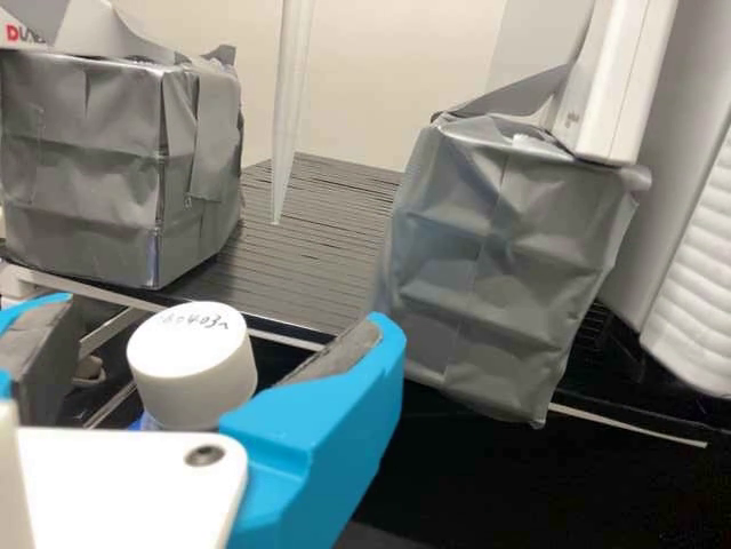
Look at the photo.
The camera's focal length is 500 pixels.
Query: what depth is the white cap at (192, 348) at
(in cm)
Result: 16.4 cm.
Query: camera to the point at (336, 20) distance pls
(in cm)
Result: 67.6 cm.
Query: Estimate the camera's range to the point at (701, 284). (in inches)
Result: 7.2 in.
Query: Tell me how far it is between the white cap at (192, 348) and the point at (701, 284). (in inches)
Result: 7.1 in.
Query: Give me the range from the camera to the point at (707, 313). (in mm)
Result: 180 mm.
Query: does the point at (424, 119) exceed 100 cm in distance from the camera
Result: No.
